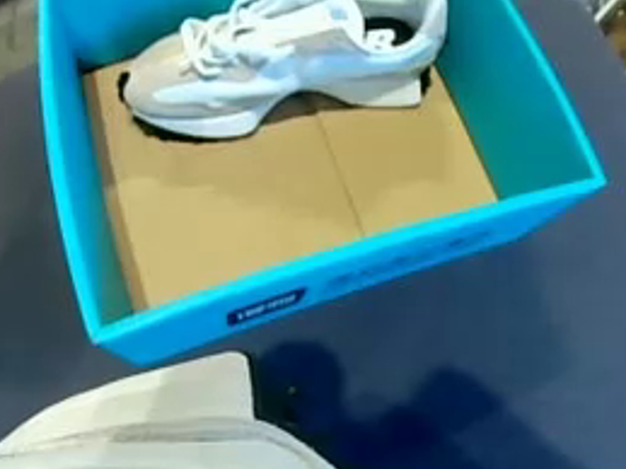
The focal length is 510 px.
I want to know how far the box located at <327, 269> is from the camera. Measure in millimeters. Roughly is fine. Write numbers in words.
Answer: three hundred one millimetres
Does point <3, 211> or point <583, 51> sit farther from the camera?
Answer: point <583, 51>
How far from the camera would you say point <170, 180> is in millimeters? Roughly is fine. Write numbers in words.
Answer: four hundred thirty-four millimetres
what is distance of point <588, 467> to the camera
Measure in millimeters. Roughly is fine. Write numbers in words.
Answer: four hundred eight millimetres
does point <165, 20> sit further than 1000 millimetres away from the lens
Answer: nope
